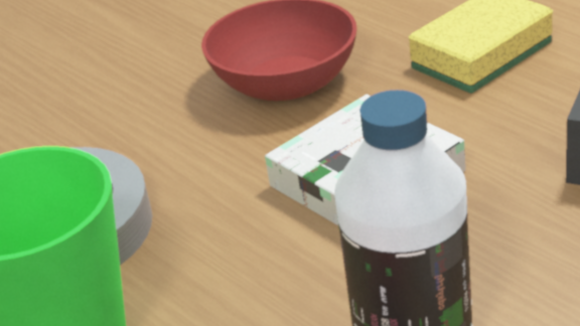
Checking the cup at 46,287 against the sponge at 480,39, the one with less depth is the cup.
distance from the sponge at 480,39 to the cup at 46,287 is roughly 37.2 cm
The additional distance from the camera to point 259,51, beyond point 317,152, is 14.3 cm.
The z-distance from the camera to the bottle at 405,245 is 51.1 cm.
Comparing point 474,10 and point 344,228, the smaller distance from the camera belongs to point 344,228.
